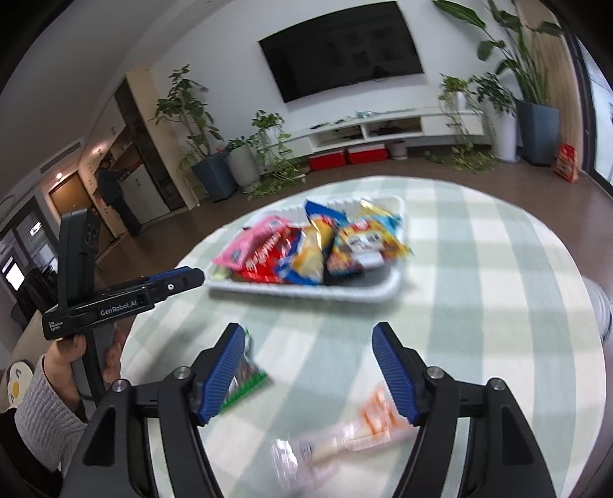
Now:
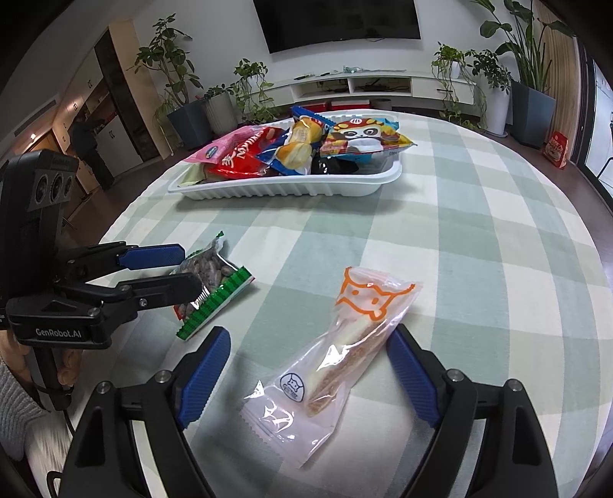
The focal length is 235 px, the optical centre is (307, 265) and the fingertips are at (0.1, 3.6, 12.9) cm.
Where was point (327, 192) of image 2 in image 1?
[337, 299]
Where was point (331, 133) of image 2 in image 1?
[337, 246]
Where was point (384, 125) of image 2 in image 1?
[385, 231]
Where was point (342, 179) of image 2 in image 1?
[349, 291]
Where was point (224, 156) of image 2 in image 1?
[247, 260]
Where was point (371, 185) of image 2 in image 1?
[373, 295]
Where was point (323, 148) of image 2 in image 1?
[330, 266]
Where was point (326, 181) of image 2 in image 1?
[335, 293]
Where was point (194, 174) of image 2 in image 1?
[222, 270]
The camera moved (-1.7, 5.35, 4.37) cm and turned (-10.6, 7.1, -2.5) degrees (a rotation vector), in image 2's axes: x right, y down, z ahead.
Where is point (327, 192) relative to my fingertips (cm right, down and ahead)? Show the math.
Match in image 1: (337, 299)
Lens distortion: small
With the camera's turn undone = (337, 299) rotated by (10.6, -7.1, 2.5) degrees = (307, 256)
Parallax in y = 256 - 192 = 64 px
Pixels from centre = 256 - 265 = -9 px
Depth = (focal length × move down - pixels from centre × move ahead) / parallax = (235 × 5.35 - (-9) × 4.37) / 64 = (1257.25 - (-39.33)) / 64 = 1296.58 / 64 = 20.3 cm
Right of the camera ≈ 1.8 cm
Down from the camera ≈ -6.6 cm
Offset = (right, down, depth) - fingertips = (1.8, -6.6, 20.3) - (0.1, 3.6, 12.9) = (1.7, -10.2, 7.4) cm
Between the fingers? no
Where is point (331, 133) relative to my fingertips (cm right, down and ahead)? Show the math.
Match in image 1: (337, 246)
Lens distortion: too large to triangulate
Depth ≈ 18.0 cm
Right of the camera ≈ 2.1 cm
Down from the camera ≈ -11.5 cm
Offset = (right, down, depth) - fingertips = (2.1, -11.5, 18.0) - (0.1, 3.6, 12.9) = (2.0, -15.1, 5.1) cm
Between the fingers? no
